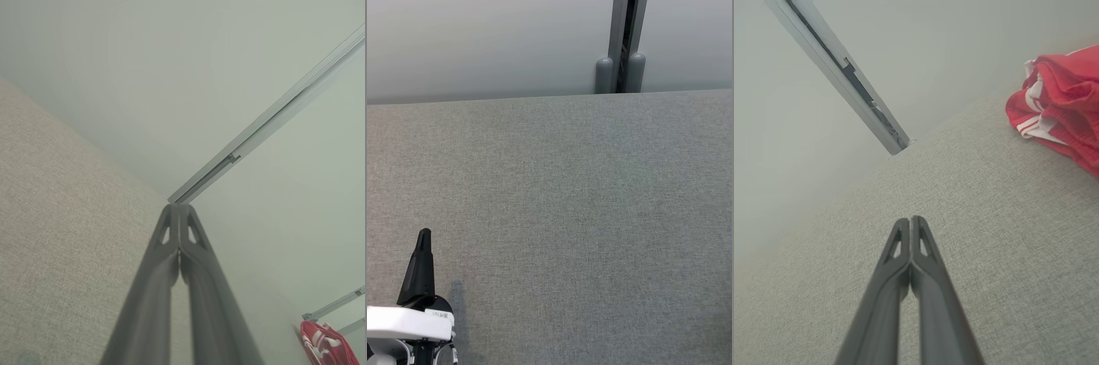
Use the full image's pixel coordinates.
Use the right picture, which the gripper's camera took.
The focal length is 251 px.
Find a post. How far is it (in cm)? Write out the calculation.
Position in the image: (841, 75)
Edges: (828, 79), (853, 59)
Apparent size = √((853 − 828)² + (79 − 59)²) = 32 px
True size ≈ 7.5 cm
Distance from the camera = focal length × true size ÷ apparent size = 251 × 7.5 ÷ 32 = 58.8 cm
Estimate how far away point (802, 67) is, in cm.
56.6
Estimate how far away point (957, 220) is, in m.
0.226
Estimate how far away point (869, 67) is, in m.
0.586
